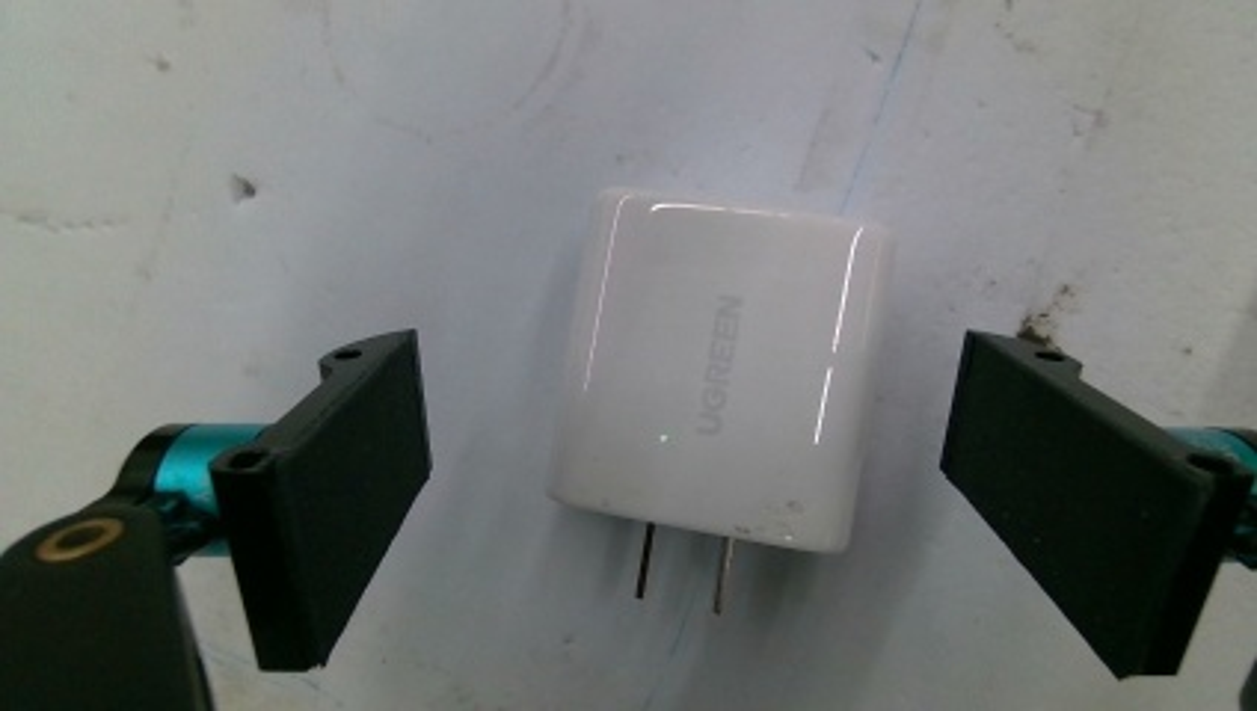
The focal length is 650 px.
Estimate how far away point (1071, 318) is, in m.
0.12
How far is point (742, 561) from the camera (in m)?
0.12
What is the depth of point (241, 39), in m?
0.13
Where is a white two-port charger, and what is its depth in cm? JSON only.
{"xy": [730, 300], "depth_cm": 9.5}
